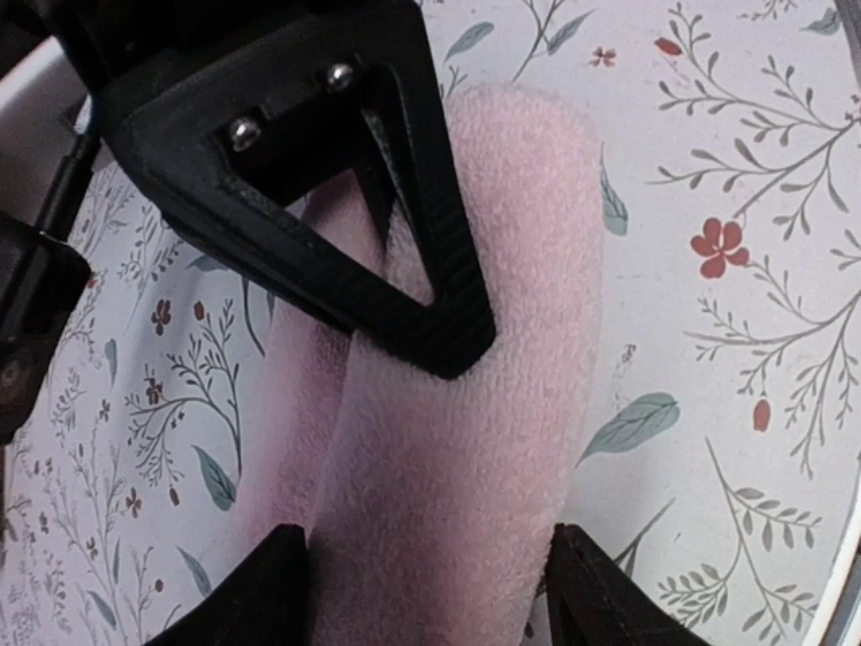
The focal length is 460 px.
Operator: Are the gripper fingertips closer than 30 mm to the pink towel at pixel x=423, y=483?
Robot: yes
